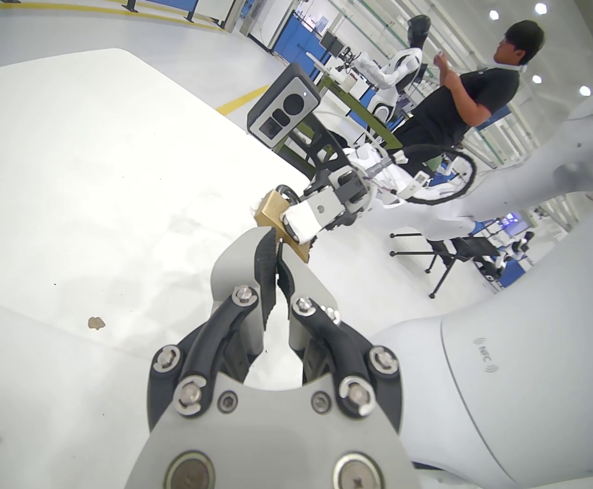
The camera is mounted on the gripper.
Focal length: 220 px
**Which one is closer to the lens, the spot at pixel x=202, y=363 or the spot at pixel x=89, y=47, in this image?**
The spot at pixel x=202, y=363

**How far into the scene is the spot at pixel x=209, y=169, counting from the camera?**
Approximately 42.6 centimeters

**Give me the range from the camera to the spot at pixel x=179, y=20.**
Approximately 284.2 centimeters

